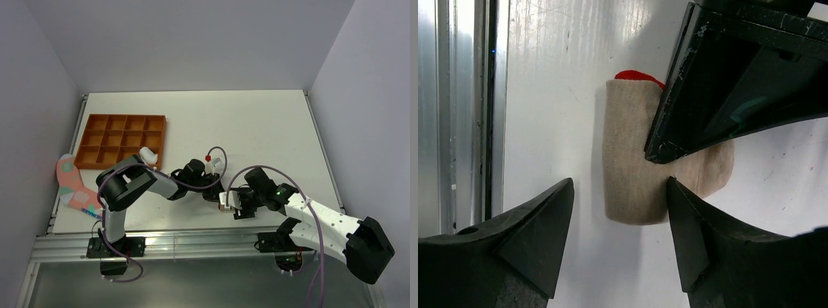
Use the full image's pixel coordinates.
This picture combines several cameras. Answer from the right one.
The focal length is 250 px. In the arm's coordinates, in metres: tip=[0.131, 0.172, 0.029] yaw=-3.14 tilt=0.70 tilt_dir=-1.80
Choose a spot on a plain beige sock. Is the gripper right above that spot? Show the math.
Plain beige sock: at (632, 173)
Spot straight below the gripper: (619, 183)
Offset right in the picture ≈ 0.007 m
Offset up in the picture ≈ 0.008 m
Picture right, in the arm's axes = (cos(yaw), sin(yaw)) = (cos(-3.14), sin(-3.14)) = (-1.000, -0.002)
Picture up, in the arm's axes = (-sin(yaw), cos(yaw)) = (0.002, -1.000)
Move = offset right × picture right + offset up × picture up = 0.007 × (-1.000, -0.002) + 0.008 × (0.002, -1.000) = (-0.007, -0.008) m
Goal = tip + move = (0.131, 0.172) + (-0.007, -0.008) = (0.124, 0.164) m
Distance to move = √((-0.007)² + (-0.008)²) = 0.011 m
Lined up (within 0.02 m)? 0.011 < 0.02, so yes
